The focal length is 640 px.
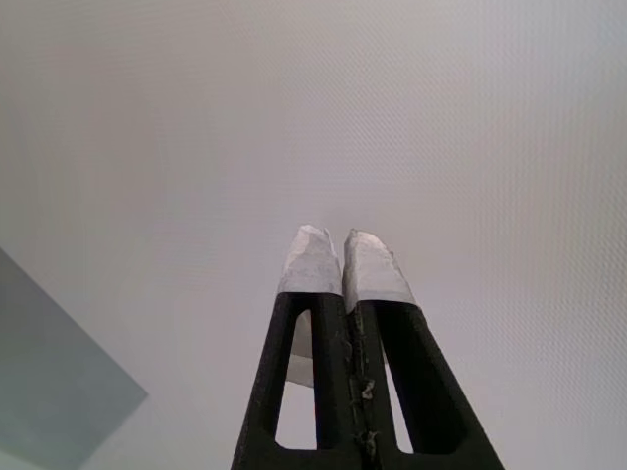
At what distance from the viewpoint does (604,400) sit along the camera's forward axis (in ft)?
0.799

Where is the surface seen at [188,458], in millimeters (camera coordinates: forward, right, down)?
(323, -65, 116)

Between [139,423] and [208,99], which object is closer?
[208,99]

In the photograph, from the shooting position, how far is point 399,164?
232 mm

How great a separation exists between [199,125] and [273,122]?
3.1 cm

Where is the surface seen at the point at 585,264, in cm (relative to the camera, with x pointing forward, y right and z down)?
(22.6, 9.4, 1.1)

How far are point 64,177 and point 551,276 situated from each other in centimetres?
20.2

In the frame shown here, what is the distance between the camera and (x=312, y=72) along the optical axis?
228 mm

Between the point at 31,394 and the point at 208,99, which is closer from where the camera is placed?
the point at 208,99

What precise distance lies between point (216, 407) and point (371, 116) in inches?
6.29

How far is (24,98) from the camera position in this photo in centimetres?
26.7

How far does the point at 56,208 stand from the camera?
285mm

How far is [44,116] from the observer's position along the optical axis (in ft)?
0.876

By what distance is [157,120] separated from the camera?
0.829ft

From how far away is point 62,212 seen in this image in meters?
0.284
